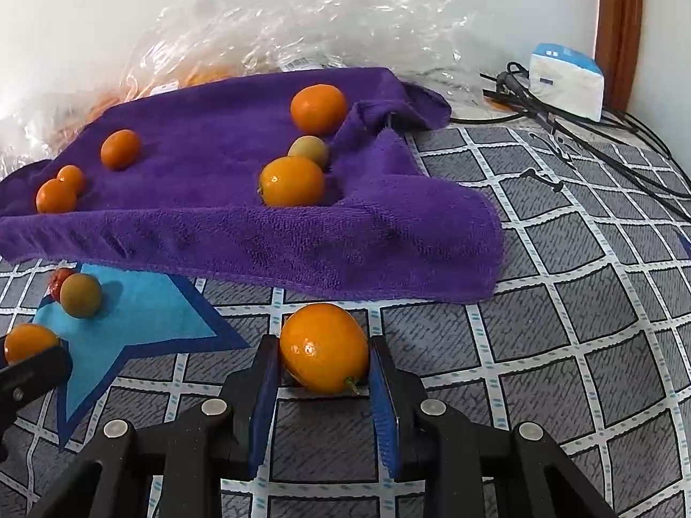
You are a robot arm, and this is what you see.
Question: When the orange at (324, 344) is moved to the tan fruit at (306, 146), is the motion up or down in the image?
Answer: Up.

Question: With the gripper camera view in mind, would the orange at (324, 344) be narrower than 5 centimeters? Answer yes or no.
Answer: Yes.

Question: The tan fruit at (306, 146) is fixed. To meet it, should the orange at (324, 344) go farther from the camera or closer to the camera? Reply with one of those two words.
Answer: Farther.

